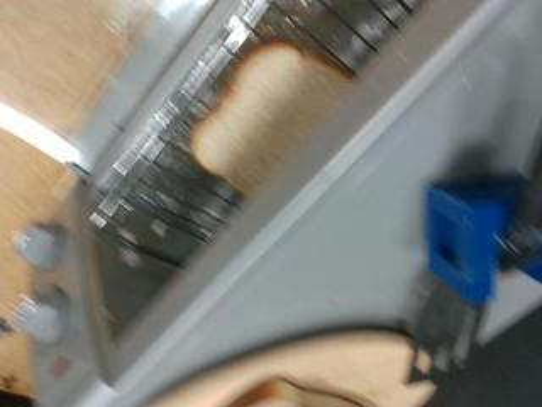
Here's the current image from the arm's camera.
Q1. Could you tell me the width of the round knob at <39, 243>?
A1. About 0.037 m

